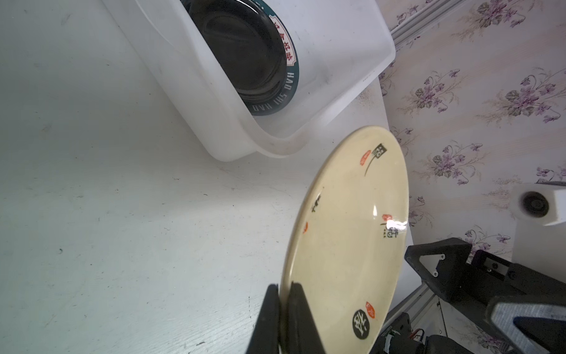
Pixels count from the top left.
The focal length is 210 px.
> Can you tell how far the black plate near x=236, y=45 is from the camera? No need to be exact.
Around 30 cm
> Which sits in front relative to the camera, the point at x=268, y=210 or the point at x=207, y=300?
The point at x=207, y=300
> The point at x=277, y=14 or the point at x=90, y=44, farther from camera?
The point at x=277, y=14
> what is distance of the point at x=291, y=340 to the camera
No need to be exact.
Around 7 cm
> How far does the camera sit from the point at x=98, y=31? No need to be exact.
Around 25 cm
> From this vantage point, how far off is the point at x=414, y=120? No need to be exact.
Around 69 cm
